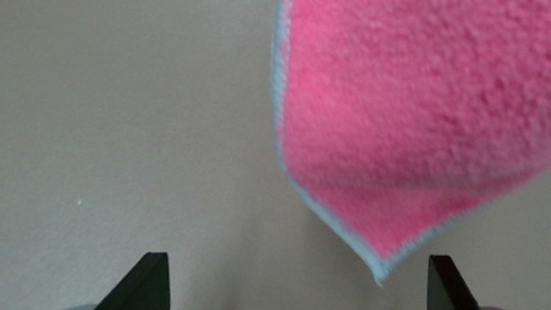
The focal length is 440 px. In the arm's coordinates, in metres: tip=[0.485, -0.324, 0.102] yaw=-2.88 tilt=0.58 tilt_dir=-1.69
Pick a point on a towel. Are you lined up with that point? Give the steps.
Towel: at (461, 15)
Going straight down, the gripper lands at: (270, 279)
Error right in the image ≈ 0.023 m
Error up in the image ≈ 0.052 m
Image right, in the arm's axes = (cos(yaw), sin(yaw)) = (cos(-2.88), sin(-2.88)) = (-0.966, -0.259)
Image up, in the arm's axes = (-sin(yaw), cos(yaw)) = (0.259, -0.966)
Move = error right × image right + error up × image up = 0.023 × (-0.966, -0.259) + 0.052 × (0.259, -0.966) = (-0.009, -0.056) m
Goal = tip + move = (0.485, -0.324) + (-0.009, -0.056) = (0.476, -0.380) m
Distance to move = √((-0.009)² + (-0.056)²) = 0.057 m
Lined up (within 0.02 m)? 0.057 ≥ 0.02, so no
